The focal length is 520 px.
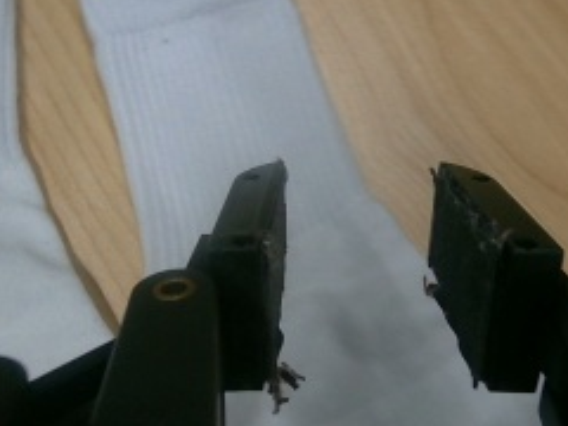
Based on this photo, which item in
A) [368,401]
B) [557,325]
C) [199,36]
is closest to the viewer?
[557,325]

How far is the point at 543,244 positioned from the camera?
0.07 meters

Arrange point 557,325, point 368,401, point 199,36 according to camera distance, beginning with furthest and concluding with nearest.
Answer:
point 199,36 → point 368,401 → point 557,325

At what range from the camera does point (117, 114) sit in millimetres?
171

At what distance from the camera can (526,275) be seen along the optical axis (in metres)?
0.07

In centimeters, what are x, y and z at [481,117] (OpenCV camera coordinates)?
(7.1, -3.4, 17.9)

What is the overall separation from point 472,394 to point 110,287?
0.376ft

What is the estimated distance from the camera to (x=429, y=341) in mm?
160

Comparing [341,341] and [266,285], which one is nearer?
[266,285]

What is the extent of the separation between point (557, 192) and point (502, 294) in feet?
0.40

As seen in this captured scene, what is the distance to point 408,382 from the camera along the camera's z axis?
157 millimetres

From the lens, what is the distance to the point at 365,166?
17.2 cm

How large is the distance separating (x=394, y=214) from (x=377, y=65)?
0.06 metres

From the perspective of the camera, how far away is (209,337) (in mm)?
63

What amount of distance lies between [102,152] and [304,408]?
3.98 inches

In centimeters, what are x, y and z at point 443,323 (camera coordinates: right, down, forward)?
(5.0, 3.5, 16.2)

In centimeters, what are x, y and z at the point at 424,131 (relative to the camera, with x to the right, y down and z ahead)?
(4.9, -2.9, 17.6)

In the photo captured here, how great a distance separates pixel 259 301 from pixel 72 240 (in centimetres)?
10.7

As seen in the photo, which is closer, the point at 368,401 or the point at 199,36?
the point at 368,401

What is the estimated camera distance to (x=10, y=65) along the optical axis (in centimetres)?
17.0

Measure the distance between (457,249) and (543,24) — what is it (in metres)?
0.15

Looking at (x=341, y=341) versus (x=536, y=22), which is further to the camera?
(x=536, y=22)

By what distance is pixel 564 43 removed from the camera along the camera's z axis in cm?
18.8
